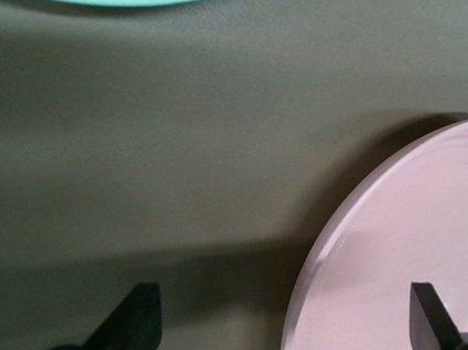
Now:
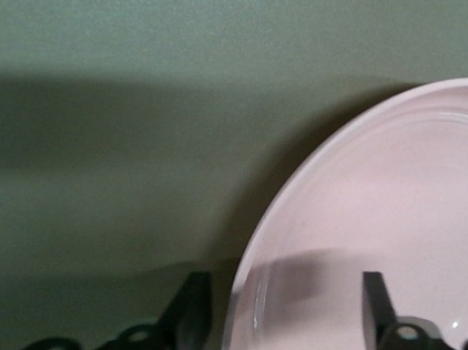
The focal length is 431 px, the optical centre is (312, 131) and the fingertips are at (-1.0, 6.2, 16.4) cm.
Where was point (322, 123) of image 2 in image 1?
[370, 146]
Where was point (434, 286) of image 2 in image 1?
[448, 284]
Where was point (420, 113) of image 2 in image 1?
[452, 144]
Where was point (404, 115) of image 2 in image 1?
[439, 146]
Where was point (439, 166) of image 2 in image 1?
[465, 185]
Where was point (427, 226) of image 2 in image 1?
[448, 235]
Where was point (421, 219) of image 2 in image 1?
[445, 229]
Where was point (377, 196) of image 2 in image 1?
[414, 210]
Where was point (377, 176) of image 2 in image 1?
[415, 193]
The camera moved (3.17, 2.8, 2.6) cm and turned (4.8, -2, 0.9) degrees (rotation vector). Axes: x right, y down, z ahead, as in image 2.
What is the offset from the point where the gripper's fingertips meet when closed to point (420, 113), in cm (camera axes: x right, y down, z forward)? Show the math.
In image 1: (452, 144)
Lens distortion: small
With the camera's turn undone = (452, 144) rotated by (-4.8, 2, -0.9) degrees = (470, 178)
Shift in y = 178 - 113 = 65 px
Pixels from centre = 178 - 131 = 47 px
Depth = (focal length * move down - pixels from centre * move ahead) / shift = (431 * 2.8 - 47 * 2.6) / 65 = (1206.8 - 122.2) / 65 = 1084.6 / 65 = 16.7 cm
Right of the camera = (x - centre x) * depth / focal length = (420 - 312) * 16.7 / 431 = 4.2 cm
Down from the camera = (y - centre y) * depth / focal length = (113 - 131) * 16.7 / 431 = -0.7 cm
From the fingertips = (right, down, depth) - fingertips = (4.2, -0.7, 16.7) - (-1.0, 6.2, 16.4) = (5.2, -6.9, 0.3) cm
Between the fingers? no
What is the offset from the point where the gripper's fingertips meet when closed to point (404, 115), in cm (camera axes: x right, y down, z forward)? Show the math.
In image 1: (439, 146)
Lens distortion: small
With the camera's turn undone = (439, 146) rotated by (-4.8, 2, -0.9) degrees = (457, 181)
Shift in y = 181 - 115 = 66 px
Pixels from centre = 181 - 131 = 50 px
Depth = (focal length * move down - pixels from centre * move ahead) / shift = (431 * 2.8 - 50 * 2.6) / 66 = (1206.8 - 130) / 66 = 1076.8 / 66 = 16.3 cm
Right of the camera = (x - centre x) * depth / focal length = (404 - 312) * 16.3 / 431 = 3.5 cm
Down from the camera = (y - centre y) * depth / focal length = (115 - 131) * 16.3 / 431 = -0.6 cm
From the fingertips = (right, down, depth) - fingertips = (3.5, -0.6, 16.3) - (-1.0, 6.2, 16.4) = (4.5, -6.8, -0.1) cm
Between the fingers? no
